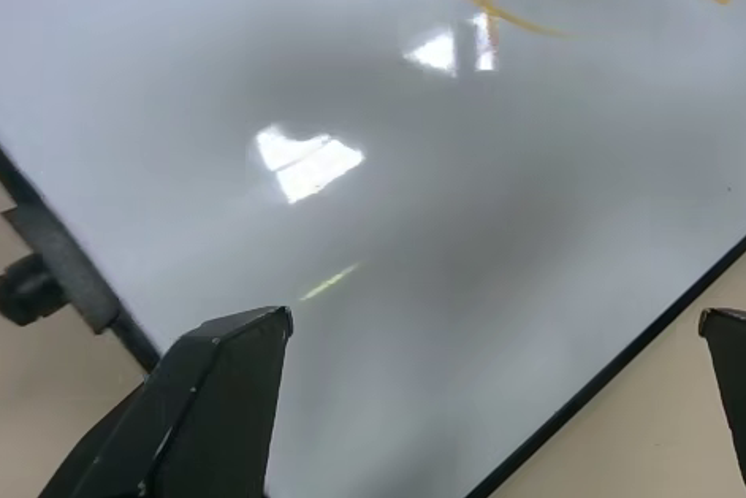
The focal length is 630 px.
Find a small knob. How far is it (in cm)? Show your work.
Location: (21, 287)
Edge pixels: (7, 266), (41, 318)
Size in pixels = √((41 − 7)² + (318 − 266)²) = 62 px
True size ≈ 1.3 cm
Depth = focal length × true size ÷ size in pixels = 630 × 1.3 ÷ 62 = 13.2 cm
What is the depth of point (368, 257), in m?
0.16
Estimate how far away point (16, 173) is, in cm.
12.9
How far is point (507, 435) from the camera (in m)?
0.18
